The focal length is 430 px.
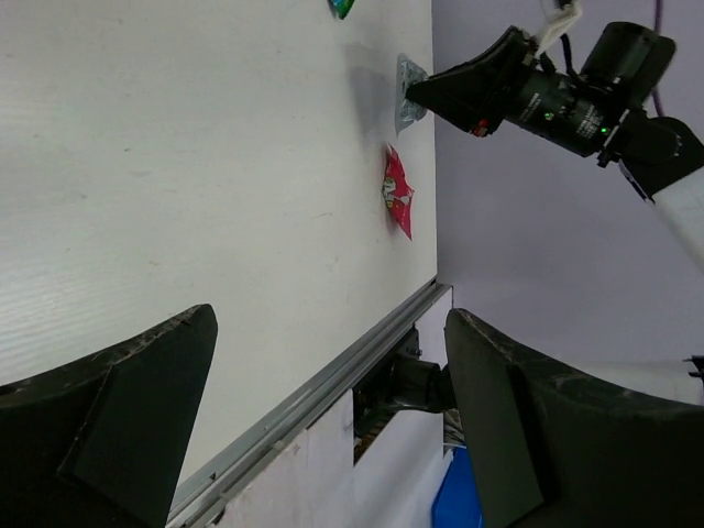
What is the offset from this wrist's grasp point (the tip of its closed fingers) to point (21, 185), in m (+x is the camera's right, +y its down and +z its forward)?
(-0.145, -0.056, 0.050)

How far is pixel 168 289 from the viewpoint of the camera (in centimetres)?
27.6

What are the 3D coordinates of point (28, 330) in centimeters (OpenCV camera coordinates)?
(-15.3, 3.0, 20.6)

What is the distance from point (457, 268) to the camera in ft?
2.624

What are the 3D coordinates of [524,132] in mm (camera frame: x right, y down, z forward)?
(288, -216, 684)

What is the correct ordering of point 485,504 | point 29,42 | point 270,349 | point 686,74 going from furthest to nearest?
point 686,74 → point 270,349 → point 29,42 → point 485,504

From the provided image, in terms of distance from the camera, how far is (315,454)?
0.442 m

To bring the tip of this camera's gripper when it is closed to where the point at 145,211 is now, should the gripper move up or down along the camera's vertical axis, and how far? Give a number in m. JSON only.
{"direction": "up", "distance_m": 0.051}

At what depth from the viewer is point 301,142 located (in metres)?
0.388

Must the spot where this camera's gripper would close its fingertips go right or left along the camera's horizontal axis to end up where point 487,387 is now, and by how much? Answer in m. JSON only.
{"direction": "right", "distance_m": 0.040}

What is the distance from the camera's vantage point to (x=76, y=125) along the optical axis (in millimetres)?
219

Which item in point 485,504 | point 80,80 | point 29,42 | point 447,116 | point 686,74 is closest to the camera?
point 485,504

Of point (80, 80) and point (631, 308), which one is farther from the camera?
point (631, 308)

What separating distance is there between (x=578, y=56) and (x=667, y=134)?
1.030 ft

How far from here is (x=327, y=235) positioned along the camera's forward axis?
43.7cm

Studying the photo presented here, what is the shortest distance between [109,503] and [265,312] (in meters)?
0.277

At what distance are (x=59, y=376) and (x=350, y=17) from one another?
1.523 ft

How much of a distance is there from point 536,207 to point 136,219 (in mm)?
637

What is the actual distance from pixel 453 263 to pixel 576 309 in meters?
0.220

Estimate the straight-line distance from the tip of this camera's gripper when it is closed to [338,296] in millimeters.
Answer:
314

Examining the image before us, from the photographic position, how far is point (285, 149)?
1.212ft

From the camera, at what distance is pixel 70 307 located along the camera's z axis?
0.733 feet

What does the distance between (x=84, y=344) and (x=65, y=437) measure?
18.4 centimetres

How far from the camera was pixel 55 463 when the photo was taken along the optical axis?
0.227ft

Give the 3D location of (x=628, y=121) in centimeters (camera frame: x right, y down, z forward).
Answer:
(26.2, -13.5, 39.3)

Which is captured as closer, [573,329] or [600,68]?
[600,68]

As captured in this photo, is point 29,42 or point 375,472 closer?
point 29,42
